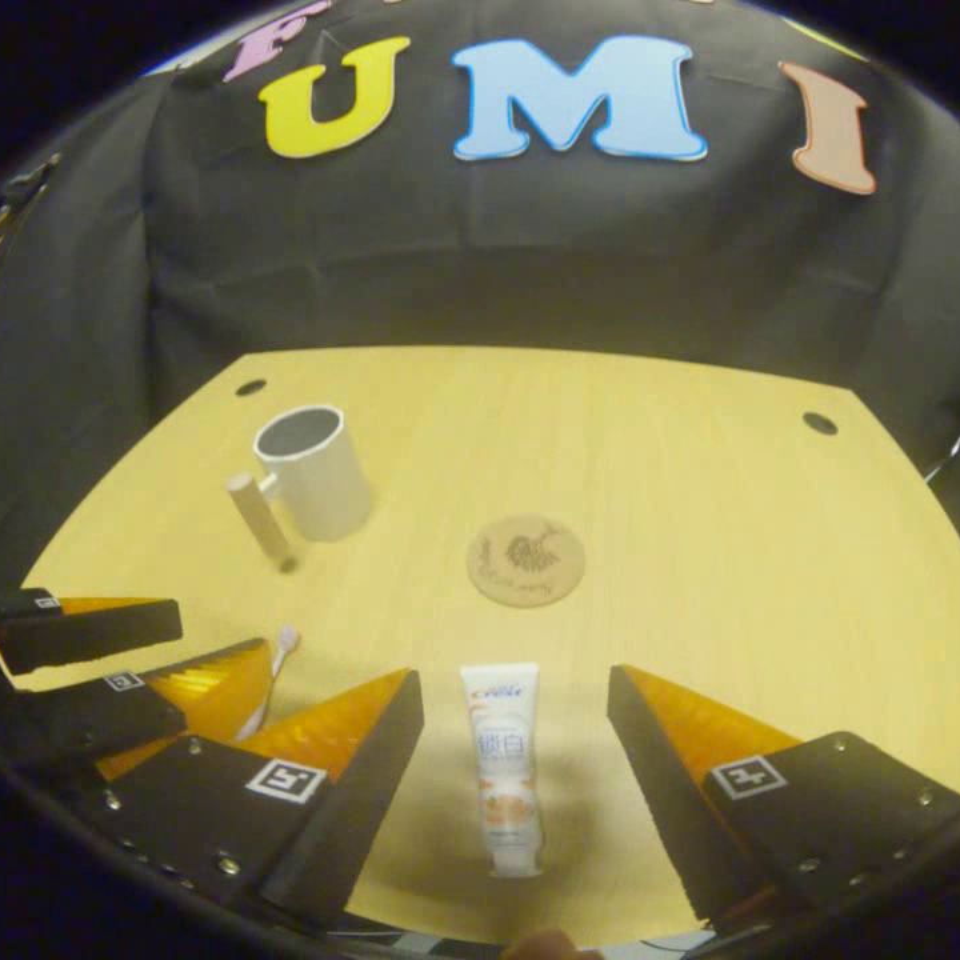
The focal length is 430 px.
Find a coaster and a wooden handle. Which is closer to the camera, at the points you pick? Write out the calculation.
Coaster: at (527, 551), depth ≈ 34.4 cm
Wooden handle: at (243, 488), depth ≈ 26.3 cm
Depths: 26.3 < 34.4
Answer: wooden handle
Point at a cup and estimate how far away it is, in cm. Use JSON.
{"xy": [326, 482], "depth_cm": 31.8}
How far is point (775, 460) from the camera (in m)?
0.431
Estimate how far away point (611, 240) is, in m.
0.556
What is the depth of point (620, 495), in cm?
39.6
